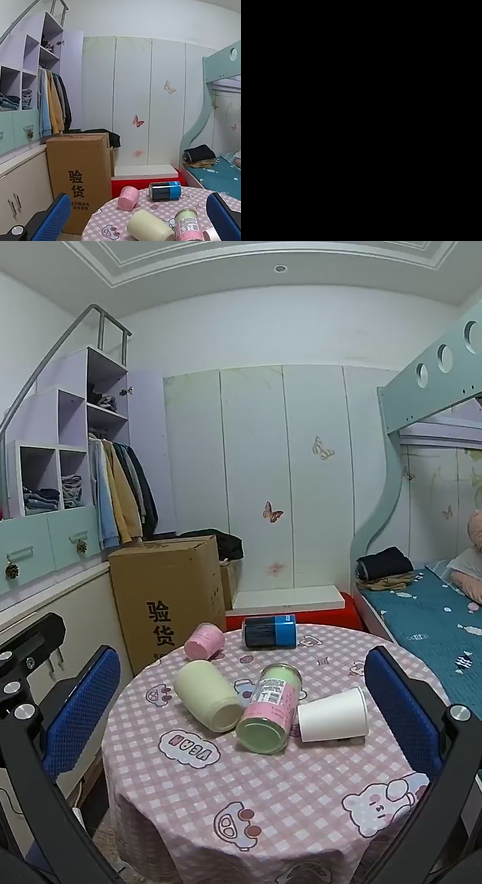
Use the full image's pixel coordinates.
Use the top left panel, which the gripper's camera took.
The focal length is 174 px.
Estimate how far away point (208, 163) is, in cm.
175.1
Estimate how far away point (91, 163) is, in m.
1.192
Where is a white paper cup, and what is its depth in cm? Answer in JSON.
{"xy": [213, 238], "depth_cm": 34.4}
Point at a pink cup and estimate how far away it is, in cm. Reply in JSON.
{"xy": [128, 197], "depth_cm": 55.2}
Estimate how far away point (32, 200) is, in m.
0.913
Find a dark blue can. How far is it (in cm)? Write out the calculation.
Location: (165, 190)
Edges: (148, 192), (180, 190)
Apparent size = sqrt((180 - 148)^2 + (192 - 190)^2) = 32 px
Physical size ≈ 11.8 cm
Depth = focal length * physical size / apparent size = 174 * 11.8 / 32 = 64.2 cm
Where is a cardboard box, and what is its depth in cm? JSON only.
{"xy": [79, 178], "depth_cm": 121.0}
